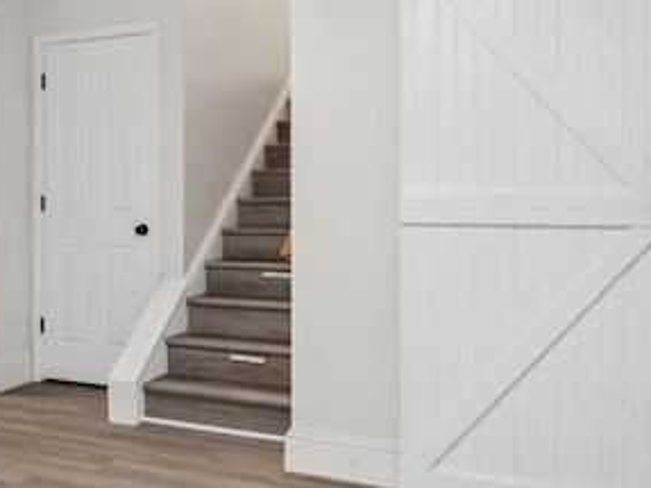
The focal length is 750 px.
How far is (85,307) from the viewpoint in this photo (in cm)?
456

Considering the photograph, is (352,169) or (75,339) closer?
(352,169)

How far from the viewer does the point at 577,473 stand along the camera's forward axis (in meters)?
2.86

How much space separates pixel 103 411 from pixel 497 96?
2.59 m

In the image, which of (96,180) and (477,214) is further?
(96,180)

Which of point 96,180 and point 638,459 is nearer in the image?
point 638,459

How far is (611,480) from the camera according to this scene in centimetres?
282

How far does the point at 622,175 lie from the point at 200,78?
102 inches

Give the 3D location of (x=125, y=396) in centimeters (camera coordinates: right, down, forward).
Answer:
(-105, 80, 380)

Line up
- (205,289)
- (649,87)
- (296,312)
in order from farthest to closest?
(205,289)
(296,312)
(649,87)

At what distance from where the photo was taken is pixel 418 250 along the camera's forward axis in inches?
118

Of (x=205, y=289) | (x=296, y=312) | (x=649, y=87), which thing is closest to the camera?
(x=649, y=87)

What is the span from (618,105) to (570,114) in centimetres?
15

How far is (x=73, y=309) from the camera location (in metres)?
4.58

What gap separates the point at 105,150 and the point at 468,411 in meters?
2.74

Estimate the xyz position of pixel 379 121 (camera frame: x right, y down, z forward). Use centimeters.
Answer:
(20, -50, 311)

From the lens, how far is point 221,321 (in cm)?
423

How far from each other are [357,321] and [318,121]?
847mm

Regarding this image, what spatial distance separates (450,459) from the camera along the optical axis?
9.79 feet

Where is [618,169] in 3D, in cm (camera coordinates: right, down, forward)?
(98, -26, 280)

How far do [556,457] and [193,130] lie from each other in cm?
268

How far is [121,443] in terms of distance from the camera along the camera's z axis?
3472mm

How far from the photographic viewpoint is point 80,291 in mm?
4564
